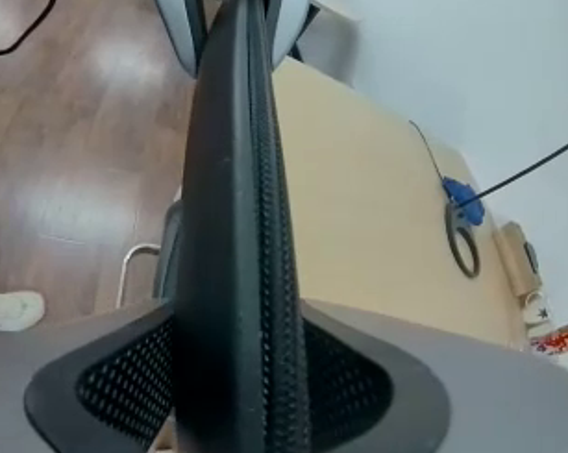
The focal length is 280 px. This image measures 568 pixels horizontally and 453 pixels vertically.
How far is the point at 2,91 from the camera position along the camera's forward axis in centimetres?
74.4

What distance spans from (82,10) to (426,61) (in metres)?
2.095

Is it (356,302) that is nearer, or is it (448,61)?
(356,302)

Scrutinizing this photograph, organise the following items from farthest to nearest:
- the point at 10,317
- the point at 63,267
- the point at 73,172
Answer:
1. the point at 73,172
2. the point at 63,267
3. the point at 10,317

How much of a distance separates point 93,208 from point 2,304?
0.465m

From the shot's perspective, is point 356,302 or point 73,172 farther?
point 73,172

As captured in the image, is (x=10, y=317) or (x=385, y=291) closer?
(x=385, y=291)

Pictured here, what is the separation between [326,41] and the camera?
1.961m

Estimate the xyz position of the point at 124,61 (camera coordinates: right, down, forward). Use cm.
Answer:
(-87.2, -89.0, 119.9)

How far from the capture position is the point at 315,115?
1.792 feet

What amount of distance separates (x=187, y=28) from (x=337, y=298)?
0.355m

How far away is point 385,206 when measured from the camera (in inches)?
21.75

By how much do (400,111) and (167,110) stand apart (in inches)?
49.66

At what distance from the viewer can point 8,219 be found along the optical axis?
69.5 centimetres

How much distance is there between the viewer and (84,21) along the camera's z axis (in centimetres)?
110.2

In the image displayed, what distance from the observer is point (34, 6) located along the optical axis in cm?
90.4

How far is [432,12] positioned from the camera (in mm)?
1187

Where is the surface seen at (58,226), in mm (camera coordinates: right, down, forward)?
(-788, 37, 806)

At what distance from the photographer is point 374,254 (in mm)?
469

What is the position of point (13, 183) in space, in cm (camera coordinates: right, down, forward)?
(-97.3, -10.4, 72.9)

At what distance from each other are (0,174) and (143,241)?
0.612 meters

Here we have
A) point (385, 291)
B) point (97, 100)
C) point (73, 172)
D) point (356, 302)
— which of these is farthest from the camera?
point (97, 100)

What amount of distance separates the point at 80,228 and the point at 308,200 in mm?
878
